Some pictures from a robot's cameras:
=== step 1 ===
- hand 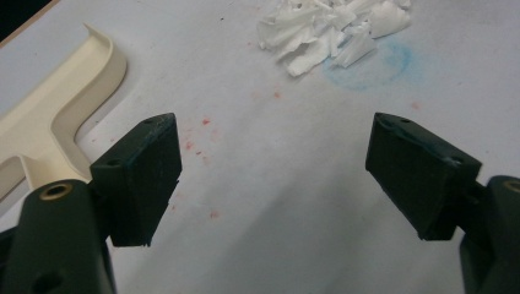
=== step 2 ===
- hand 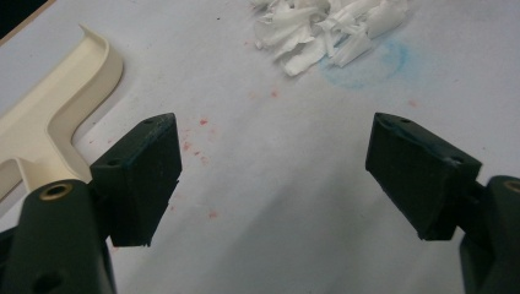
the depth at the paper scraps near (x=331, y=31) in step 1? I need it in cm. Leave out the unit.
15.6
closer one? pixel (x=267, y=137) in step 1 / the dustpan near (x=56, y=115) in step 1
pixel (x=267, y=137) in step 1
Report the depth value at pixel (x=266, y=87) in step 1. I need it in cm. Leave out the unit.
16.0
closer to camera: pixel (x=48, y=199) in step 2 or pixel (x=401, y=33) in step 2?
pixel (x=48, y=199) in step 2
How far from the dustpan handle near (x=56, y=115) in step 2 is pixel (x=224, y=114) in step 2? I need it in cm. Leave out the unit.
11.8
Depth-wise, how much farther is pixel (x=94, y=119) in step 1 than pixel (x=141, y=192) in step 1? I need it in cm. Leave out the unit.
11.9
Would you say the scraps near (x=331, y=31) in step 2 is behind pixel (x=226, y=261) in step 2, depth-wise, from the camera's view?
Yes
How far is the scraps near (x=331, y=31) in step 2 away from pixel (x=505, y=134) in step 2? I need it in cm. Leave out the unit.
9.8
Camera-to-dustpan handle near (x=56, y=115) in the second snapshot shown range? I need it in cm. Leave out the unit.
17.9
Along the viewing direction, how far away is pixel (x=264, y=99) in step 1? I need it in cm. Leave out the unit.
15.6
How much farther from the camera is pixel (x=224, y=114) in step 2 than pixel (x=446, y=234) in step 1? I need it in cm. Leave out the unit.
8.7
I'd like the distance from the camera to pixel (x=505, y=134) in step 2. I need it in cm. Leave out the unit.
10.9
